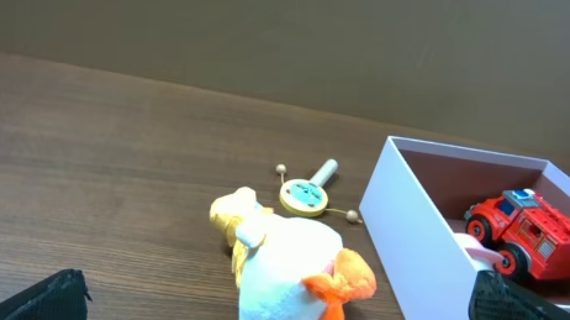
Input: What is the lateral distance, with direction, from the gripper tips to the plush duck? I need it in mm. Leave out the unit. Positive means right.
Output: 12
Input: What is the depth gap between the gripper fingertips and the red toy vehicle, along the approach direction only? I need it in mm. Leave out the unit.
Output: 236
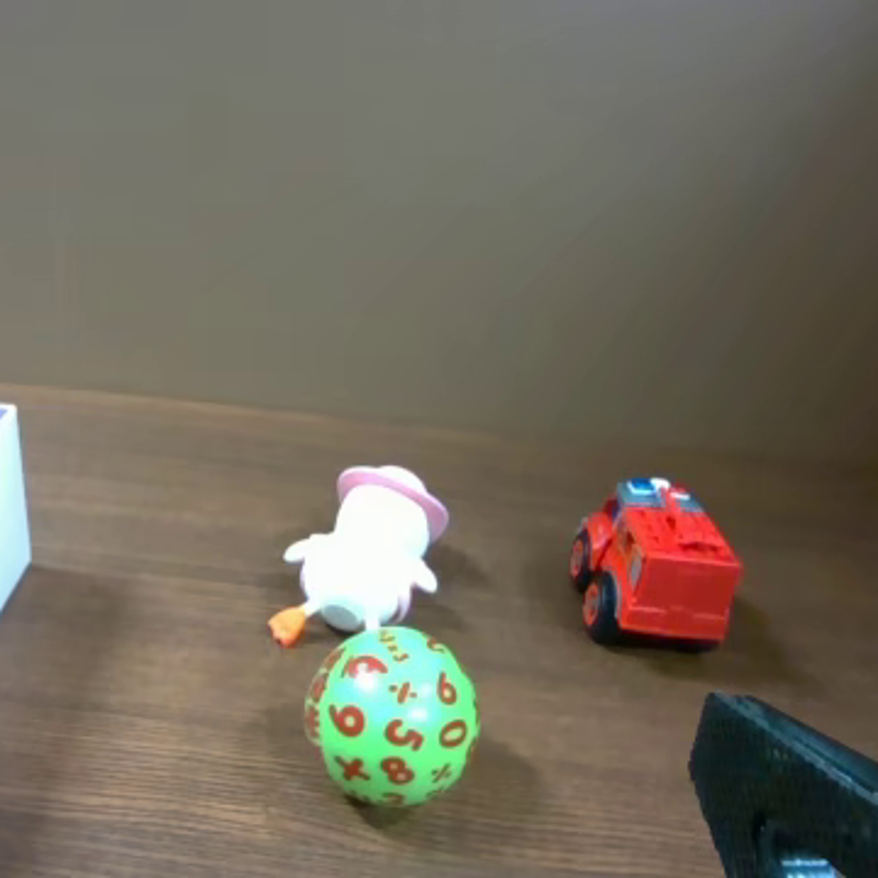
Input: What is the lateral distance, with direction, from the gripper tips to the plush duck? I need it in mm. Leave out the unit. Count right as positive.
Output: 10
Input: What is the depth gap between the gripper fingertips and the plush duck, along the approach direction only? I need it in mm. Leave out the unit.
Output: 249
